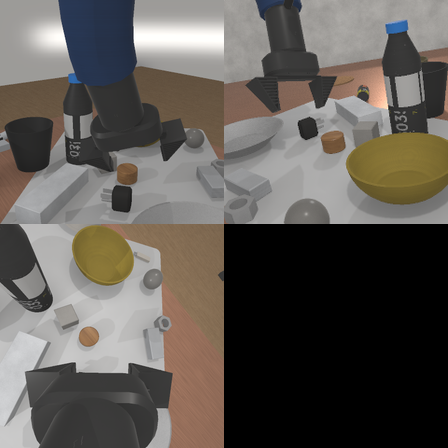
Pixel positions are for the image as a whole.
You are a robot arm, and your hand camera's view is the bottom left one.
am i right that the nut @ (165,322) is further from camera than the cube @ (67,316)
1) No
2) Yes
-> 2
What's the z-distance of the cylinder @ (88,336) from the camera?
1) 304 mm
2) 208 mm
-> 2
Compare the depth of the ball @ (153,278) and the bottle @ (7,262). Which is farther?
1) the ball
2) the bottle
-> 1
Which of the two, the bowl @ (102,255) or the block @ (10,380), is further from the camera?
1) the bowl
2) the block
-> 1
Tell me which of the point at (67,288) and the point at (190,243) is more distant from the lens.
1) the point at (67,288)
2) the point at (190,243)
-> 2
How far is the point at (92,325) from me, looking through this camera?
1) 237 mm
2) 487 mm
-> 1
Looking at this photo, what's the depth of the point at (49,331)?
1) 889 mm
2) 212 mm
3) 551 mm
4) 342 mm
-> 2
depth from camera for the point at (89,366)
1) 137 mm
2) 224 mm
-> 2
